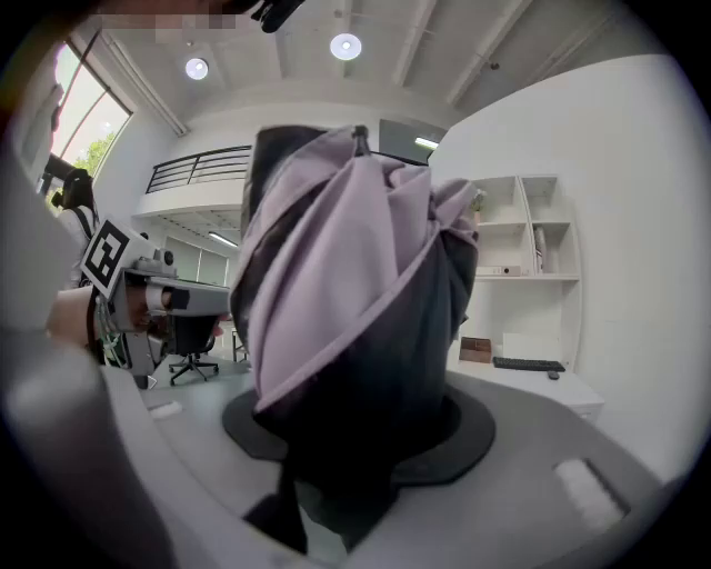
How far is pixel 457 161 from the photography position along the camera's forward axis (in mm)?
1739

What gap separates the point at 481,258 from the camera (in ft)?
3.37

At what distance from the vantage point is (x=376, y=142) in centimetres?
279.0

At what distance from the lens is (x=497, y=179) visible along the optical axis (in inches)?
30.31

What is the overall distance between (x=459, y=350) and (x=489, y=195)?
1025 millimetres

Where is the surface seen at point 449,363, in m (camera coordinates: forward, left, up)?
(0.846, -0.527, -0.476)

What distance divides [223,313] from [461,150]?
271.3cm

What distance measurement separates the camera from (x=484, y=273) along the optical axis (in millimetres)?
808

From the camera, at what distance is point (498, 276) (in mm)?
763

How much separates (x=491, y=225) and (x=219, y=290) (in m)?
1.17

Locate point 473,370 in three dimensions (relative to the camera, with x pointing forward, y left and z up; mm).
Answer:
(731, -616, -475)

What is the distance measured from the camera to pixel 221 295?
0.477 feet

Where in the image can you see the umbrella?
(346,301)

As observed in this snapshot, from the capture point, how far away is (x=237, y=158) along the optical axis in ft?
7.71
